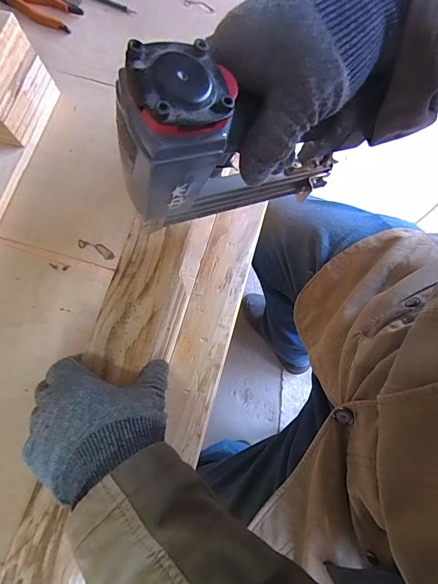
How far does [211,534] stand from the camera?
0.226m

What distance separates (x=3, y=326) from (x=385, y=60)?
19.52 inches

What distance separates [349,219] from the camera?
575mm

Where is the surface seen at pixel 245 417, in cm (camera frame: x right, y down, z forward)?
(7.8, 35.6, 99.2)

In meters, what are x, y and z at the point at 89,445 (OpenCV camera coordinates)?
(-0.093, 0.111, 0.256)

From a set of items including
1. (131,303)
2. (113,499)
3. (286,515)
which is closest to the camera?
(113,499)

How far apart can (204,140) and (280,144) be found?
0.172 feet

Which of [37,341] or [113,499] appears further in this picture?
[37,341]

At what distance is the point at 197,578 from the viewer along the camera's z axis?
204mm

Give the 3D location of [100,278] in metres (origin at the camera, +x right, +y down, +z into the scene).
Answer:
(-0.159, -0.018, 0.491)

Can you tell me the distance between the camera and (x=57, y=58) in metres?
0.597

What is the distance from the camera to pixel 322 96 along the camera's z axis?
0.704ft

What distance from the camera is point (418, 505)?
22.0 centimetres

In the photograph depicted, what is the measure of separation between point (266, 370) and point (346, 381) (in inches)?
26.43

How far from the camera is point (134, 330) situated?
1.127ft

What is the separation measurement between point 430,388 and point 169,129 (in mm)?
211

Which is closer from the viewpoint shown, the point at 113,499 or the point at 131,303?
the point at 113,499

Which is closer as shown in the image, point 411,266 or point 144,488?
point 144,488

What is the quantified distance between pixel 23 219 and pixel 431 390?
0.537 meters

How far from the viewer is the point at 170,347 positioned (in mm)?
415

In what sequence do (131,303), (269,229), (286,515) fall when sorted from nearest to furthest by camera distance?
(131,303), (286,515), (269,229)

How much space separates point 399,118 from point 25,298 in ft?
1.543

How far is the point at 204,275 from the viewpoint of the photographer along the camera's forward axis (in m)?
0.467
